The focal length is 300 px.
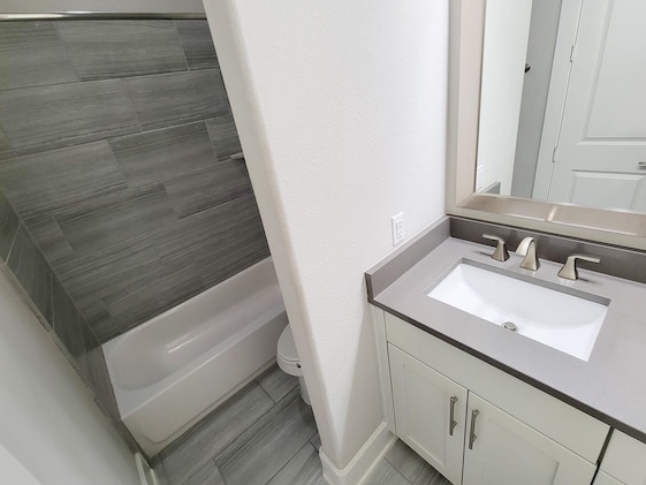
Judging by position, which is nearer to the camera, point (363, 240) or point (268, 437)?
point (363, 240)

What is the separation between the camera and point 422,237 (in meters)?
1.13

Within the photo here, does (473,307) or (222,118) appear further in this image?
(222,118)

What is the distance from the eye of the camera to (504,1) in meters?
0.99

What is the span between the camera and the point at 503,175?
1177 millimetres

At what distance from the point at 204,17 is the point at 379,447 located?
239 centimetres

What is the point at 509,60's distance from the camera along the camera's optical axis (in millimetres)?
1057

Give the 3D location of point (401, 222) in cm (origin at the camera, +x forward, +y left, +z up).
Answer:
(104, -27, 7)

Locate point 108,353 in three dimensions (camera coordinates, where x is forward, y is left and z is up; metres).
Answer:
(1.61, 1.14, -0.58)

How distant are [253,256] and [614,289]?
6.32 ft

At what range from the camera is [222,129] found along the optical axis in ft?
5.98

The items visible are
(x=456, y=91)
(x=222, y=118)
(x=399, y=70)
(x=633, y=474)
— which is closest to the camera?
(x=633, y=474)

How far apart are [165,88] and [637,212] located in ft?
6.78

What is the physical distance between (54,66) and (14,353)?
1233mm

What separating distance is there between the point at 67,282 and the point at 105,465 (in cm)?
92

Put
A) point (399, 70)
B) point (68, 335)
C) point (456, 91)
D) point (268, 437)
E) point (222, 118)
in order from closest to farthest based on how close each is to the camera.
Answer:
point (399, 70) < point (456, 91) < point (68, 335) < point (268, 437) < point (222, 118)

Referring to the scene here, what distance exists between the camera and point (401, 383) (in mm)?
1103

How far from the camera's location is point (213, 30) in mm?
553

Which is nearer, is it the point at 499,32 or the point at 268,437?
the point at 499,32

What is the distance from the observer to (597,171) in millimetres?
982

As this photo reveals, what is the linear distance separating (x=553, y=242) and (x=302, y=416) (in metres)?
1.36

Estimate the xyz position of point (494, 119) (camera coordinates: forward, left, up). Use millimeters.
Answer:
(1147, -673, 487)

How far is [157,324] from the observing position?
5.95 ft
